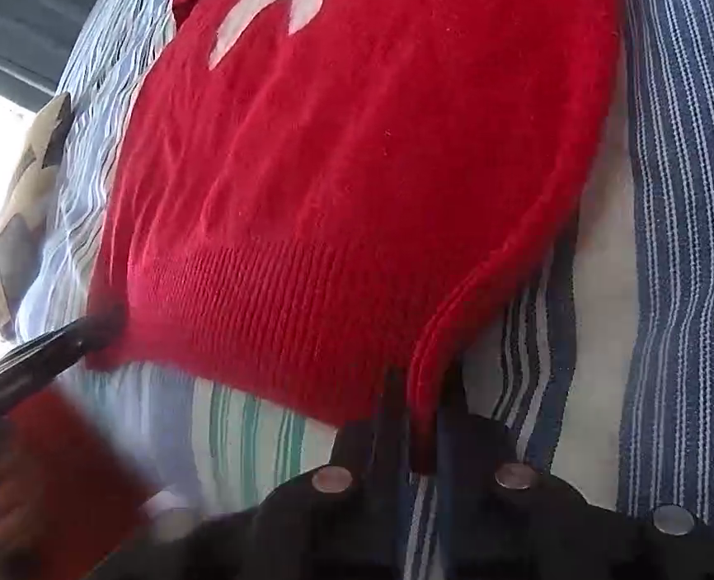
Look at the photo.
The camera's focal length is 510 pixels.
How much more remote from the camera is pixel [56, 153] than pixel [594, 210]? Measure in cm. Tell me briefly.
58 centimetres farther.
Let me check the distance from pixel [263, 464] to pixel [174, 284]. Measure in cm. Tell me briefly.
Around 8 centimetres, point to point.
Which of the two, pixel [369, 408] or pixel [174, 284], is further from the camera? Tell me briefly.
pixel [174, 284]
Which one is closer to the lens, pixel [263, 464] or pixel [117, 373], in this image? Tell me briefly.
Pixel [263, 464] is closer to the camera.
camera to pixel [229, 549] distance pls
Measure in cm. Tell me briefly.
Estimated at 7 centimetres.
